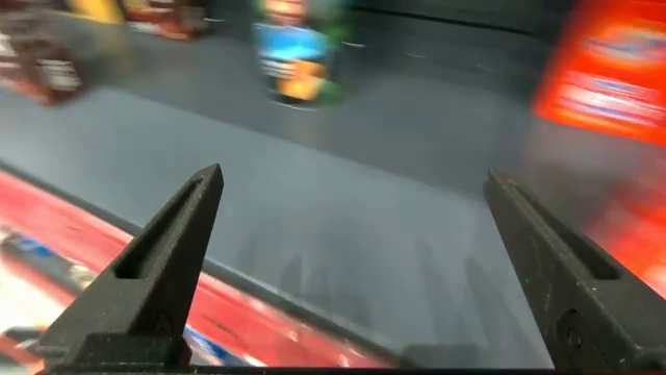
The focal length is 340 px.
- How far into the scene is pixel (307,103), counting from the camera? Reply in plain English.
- Pixel (307,103) lies at roughly 25 centimetres from the camera.
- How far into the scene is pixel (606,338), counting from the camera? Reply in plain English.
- Pixel (606,338) lies at roughly 7 centimetres from the camera.
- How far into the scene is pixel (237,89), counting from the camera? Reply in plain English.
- Pixel (237,89) lies at roughly 27 centimetres from the camera.
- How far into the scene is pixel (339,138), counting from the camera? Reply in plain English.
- Pixel (339,138) lies at roughly 23 centimetres from the camera.
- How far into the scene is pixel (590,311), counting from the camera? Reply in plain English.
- Pixel (590,311) lies at roughly 7 centimetres from the camera.
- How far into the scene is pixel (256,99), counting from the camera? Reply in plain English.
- Pixel (256,99) lies at roughly 26 centimetres from the camera.
